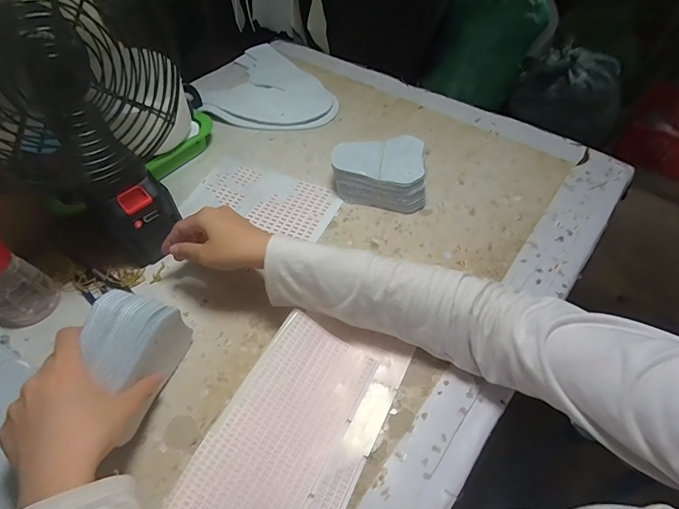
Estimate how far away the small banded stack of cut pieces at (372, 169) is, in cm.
52.9
